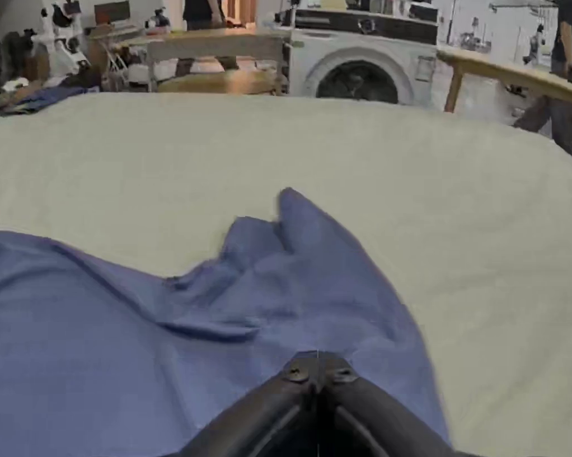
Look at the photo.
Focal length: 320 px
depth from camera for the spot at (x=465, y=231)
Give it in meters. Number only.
0.366
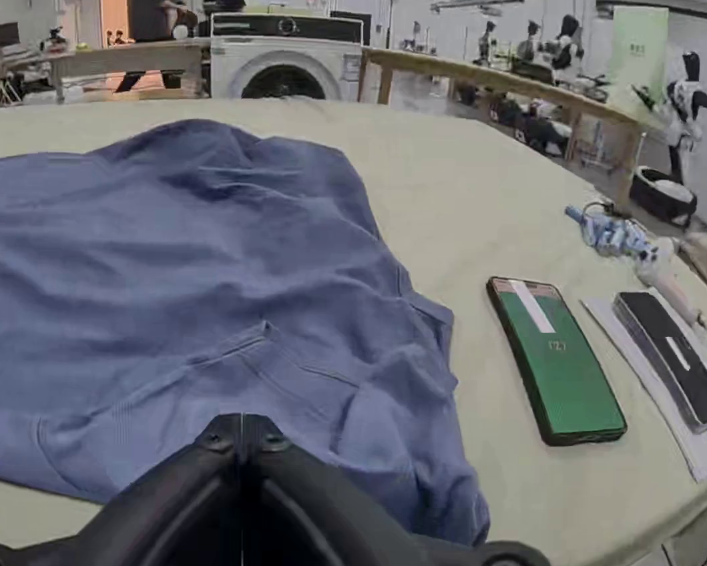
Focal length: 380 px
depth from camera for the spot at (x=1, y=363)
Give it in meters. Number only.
0.152
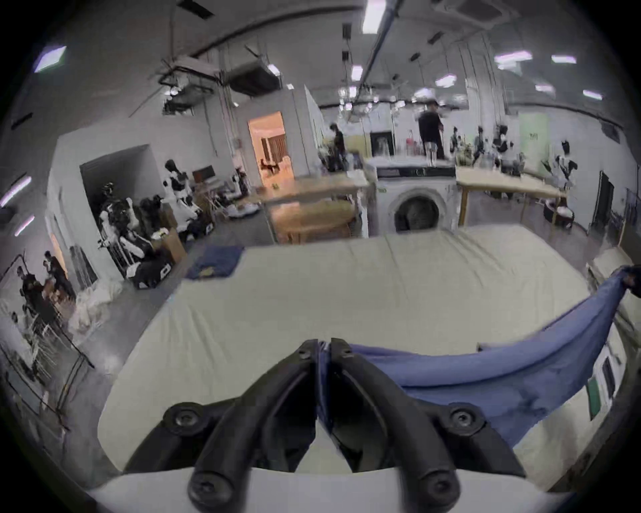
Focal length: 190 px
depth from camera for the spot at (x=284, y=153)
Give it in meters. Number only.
5.394
